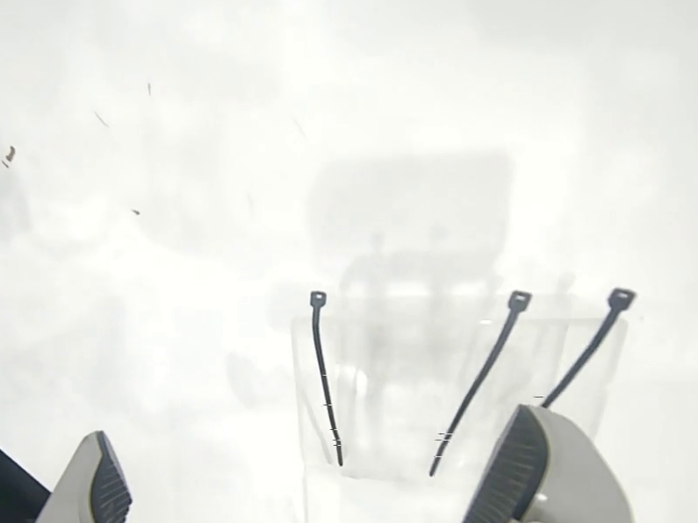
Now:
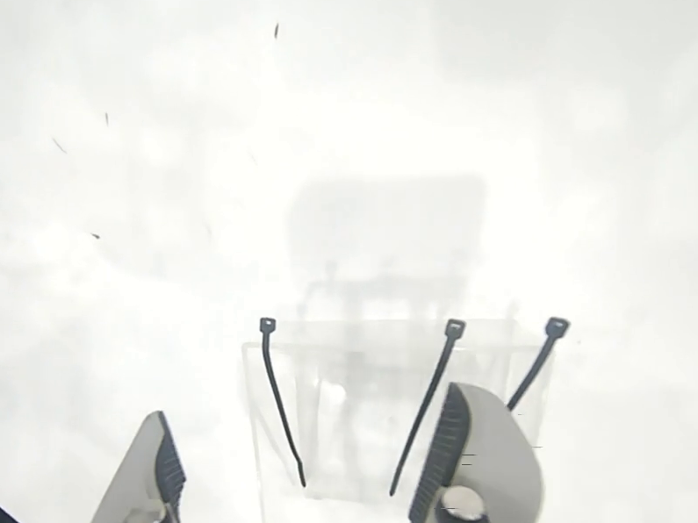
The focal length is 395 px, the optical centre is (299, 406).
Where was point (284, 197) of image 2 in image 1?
[330, 167]
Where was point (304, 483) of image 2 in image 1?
[341, 462]
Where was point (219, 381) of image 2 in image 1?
[257, 358]
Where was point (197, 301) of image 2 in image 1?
[236, 277]
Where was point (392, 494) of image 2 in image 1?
[431, 475]
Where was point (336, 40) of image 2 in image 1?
out of view
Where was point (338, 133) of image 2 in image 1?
[389, 97]
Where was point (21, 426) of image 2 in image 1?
[60, 404]
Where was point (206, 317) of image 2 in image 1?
[246, 293]
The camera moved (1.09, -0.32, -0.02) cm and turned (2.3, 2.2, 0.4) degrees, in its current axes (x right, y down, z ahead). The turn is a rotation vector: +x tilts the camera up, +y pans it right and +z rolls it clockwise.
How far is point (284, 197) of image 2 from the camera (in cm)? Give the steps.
Match in image 1: (330, 167)
Lens distortion: small
Without the rotation = (330, 167) rotated by (-2.3, -2.2, -0.4) degrees = (313, 188)
Shift in x = 313 - 284 = 29 px
Pixels from centre = 313 - 299 = 14 px
Depth = (focal length * move right - pixels from centre * move ahead) / shift = (395 * 1.09 - 14 * (-0.02)) / 29 = (430.55 - (-0.28)) / 29 = 430.83 / 29 = 14.9 cm
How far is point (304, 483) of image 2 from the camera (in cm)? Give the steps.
Match in image 1: (341, 462)
Lens distortion: small
Without the rotation = (341, 462) rotated by (-2.3, -2.2, -0.4) degrees = (326, 478)
Shift in x = 326 - 304 = 22 px
Pixels from centre = 326 - 299 = 27 px
Depth = (focal length * move right - pixels from centre * move ahead) / shift = (395 * 1.09 - 27 * (-0.02)) / 22 = (430.55 - (-0.54)) / 22 = 431.09 / 22 = 19.6 cm
